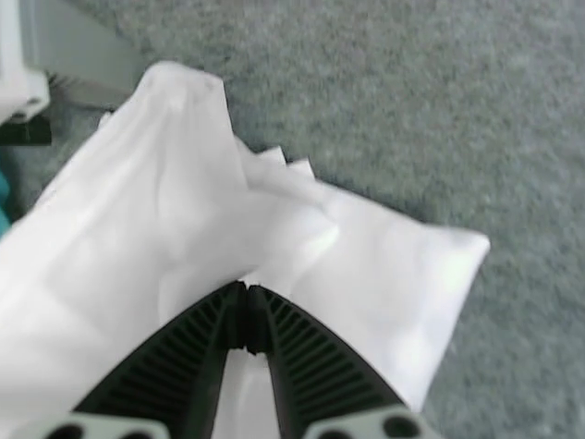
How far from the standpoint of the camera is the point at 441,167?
0.190 metres

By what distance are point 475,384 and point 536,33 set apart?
0.591 ft

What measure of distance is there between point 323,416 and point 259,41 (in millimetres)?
198

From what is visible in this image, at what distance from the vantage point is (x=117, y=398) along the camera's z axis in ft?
0.271

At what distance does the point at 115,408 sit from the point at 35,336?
0.293ft

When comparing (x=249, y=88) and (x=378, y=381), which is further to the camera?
(x=249, y=88)

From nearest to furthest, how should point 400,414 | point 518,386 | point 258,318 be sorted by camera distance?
point 400,414, point 258,318, point 518,386

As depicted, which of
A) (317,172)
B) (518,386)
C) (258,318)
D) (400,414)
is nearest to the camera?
(400,414)

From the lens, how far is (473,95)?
0.205 m

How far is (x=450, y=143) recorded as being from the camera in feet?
0.640

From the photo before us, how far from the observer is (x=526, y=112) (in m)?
0.200

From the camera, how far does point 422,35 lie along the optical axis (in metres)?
0.220

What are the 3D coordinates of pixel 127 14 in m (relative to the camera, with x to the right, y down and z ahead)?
(-0.094, -0.116, 0.236)

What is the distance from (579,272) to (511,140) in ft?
0.209

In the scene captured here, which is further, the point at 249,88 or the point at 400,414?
the point at 249,88

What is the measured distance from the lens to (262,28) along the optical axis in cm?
22.9

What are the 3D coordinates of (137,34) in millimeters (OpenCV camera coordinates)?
(-85, -102, 230)

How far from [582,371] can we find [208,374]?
0.140m

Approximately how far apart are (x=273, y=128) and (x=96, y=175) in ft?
0.271

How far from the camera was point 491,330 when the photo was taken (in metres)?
0.163

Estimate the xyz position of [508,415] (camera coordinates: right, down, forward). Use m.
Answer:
(0.077, 0.070, 0.151)

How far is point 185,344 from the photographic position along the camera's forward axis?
0.101m

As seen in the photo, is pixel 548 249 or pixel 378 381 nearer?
pixel 378 381
